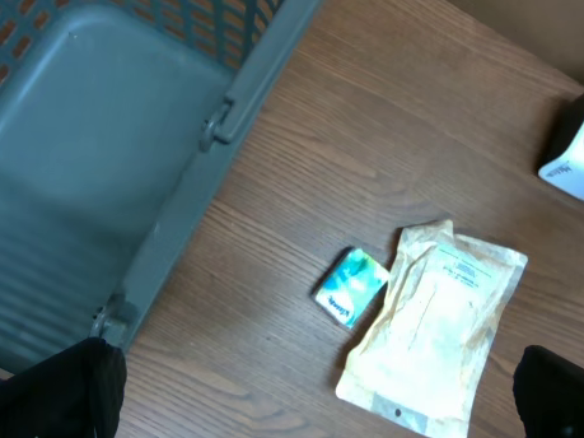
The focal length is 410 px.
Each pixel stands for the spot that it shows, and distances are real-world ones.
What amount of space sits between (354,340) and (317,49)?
346 millimetres

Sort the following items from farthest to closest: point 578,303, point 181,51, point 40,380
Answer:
point 578,303, point 181,51, point 40,380

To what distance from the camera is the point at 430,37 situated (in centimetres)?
51.6

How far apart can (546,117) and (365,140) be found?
0.247 m

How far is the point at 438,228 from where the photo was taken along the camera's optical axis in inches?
18.06

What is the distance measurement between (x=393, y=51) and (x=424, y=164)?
5.83 inches

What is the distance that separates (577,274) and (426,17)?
376mm

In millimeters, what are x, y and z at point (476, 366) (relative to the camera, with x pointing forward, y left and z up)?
(434, -199, -159)

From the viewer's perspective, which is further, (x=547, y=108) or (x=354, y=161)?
(x=547, y=108)

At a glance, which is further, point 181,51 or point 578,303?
point 578,303

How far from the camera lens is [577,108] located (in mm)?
480

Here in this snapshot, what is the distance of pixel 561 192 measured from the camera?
1.654 ft

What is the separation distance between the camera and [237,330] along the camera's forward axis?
449 millimetres

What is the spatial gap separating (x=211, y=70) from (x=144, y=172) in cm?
13.1

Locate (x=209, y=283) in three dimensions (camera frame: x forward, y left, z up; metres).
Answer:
(0.453, 0.089, -0.069)

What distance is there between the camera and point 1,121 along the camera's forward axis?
1.373 feet

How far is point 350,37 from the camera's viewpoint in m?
0.505

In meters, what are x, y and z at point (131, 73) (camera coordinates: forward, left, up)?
(0.442, 0.168, 0.154)

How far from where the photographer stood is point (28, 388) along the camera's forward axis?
71 millimetres

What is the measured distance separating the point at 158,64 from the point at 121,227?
0.580 feet

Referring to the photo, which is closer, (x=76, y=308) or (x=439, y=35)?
(x=76, y=308)

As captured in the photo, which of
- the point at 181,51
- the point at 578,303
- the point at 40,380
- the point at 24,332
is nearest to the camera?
the point at 40,380

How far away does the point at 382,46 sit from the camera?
0.508m
